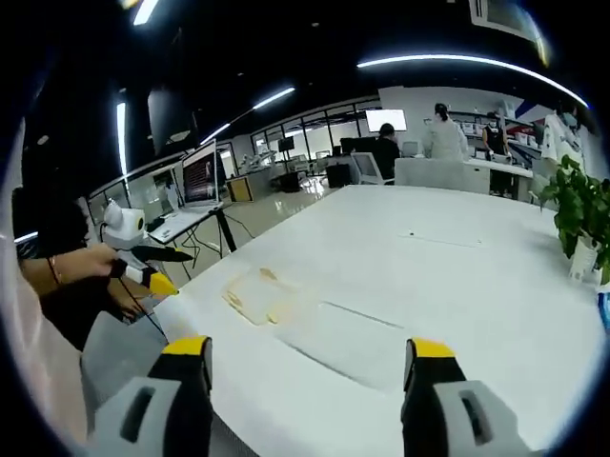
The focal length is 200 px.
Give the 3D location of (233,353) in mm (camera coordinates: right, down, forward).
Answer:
(-122, 184, 284)

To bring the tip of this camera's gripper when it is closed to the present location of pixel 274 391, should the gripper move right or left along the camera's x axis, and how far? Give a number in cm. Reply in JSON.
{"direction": "left", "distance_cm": 5.6}

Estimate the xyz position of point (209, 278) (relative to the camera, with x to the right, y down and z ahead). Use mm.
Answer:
(-279, 99, 521)

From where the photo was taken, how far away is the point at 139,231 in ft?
0.883

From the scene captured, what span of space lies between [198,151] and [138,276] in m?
0.618

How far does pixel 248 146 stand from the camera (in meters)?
5.351

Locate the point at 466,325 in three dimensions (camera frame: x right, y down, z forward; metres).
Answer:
(0.257, 0.131, 0.227)

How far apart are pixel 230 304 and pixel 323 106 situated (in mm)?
6009

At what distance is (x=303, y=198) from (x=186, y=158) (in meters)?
3.427

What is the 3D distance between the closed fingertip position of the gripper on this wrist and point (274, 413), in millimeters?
179

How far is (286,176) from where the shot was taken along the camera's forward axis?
4.877m

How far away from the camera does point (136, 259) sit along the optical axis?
0.243m

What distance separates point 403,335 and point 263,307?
263 mm

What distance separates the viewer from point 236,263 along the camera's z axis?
1.877 ft

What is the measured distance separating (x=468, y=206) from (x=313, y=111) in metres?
5.646

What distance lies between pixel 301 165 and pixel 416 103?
3550mm

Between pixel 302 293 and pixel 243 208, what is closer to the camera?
pixel 302 293

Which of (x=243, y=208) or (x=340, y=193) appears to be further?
(x=243, y=208)

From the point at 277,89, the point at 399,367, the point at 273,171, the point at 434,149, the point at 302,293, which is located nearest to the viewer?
the point at 399,367

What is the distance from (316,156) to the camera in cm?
531.8

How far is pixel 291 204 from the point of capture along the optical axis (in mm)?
3854

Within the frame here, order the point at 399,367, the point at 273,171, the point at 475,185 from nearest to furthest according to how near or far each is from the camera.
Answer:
the point at 399,367 → the point at 475,185 → the point at 273,171

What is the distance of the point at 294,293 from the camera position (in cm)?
40.4

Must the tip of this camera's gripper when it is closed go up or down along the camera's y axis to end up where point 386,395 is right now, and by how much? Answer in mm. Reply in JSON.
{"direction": "down", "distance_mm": 133}

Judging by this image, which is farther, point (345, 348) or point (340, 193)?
point (340, 193)

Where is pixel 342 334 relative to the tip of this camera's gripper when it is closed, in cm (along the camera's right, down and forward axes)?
(4.5, 8.8, 16.2)

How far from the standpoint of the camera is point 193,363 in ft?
0.228
